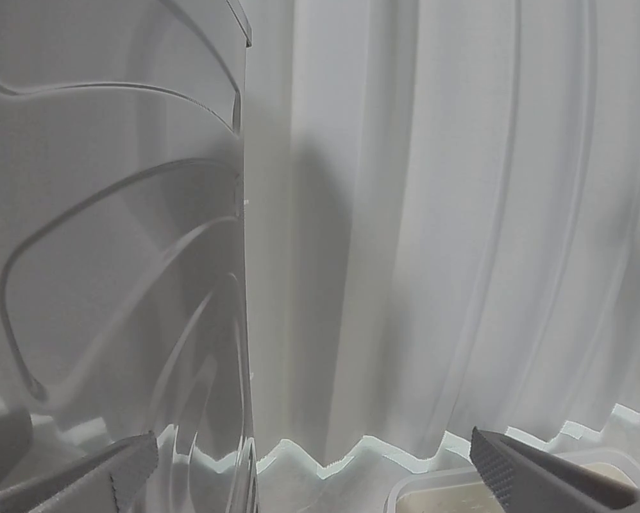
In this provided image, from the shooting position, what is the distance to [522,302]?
2.031ft

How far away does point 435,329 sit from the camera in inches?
24.79

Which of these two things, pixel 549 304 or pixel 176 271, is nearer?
pixel 176 271

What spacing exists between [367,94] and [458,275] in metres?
0.349

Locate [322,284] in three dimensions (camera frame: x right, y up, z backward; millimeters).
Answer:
(5, -49, -576)

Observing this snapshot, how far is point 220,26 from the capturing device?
21.3 centimetres

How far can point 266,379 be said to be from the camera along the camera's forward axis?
0.627m

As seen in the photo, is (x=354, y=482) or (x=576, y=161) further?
(x=354, y=482)

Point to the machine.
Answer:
[51, 162]

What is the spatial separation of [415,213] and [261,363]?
1.318 feet

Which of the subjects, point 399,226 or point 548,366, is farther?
point 548,366

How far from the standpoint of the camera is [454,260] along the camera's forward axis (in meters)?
0.582

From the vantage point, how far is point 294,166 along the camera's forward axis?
0.562 m

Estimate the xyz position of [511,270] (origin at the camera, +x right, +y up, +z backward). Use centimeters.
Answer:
(38.9, -2.7, -62.5)

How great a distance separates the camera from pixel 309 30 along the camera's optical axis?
1.606ft

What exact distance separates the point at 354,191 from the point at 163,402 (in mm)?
411

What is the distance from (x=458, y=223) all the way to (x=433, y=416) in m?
0.418

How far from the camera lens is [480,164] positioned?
521 millimetres
